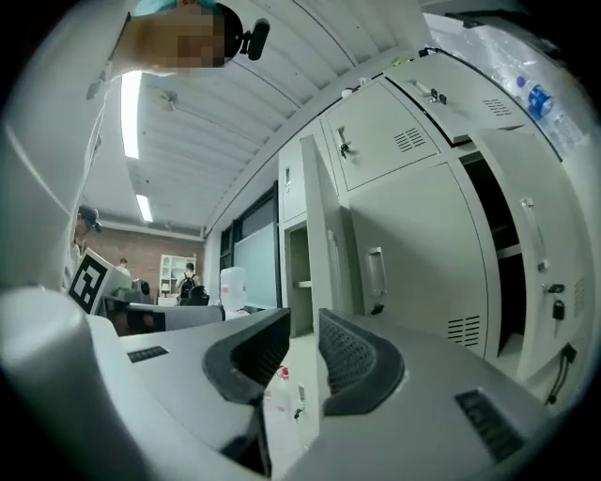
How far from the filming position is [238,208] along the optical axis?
2.638 m

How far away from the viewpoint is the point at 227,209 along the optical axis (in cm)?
264.5

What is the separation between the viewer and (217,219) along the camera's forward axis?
10.078ft

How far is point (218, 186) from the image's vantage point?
2.352 m

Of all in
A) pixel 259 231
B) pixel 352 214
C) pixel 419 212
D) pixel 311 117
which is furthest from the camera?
pixel 259 231

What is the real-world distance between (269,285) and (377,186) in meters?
1.892

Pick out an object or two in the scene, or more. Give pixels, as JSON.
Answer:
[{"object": "door", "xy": [315, 236]}]

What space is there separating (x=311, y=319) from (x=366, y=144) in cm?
66.9

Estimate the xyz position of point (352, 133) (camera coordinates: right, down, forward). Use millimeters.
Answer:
(170, -353, 390)

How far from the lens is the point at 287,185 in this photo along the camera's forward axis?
1.965 ft

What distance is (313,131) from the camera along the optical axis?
0.532 metres

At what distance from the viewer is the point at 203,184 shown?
2.221m

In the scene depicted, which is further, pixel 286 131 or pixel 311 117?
pixel 286 131

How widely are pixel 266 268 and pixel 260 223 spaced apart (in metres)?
0.849

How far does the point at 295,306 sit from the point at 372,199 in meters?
0.447

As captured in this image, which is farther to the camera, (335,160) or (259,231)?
(259,231)

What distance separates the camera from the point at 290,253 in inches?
21.99

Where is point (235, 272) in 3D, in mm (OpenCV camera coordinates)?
(-689, 339, 1384)
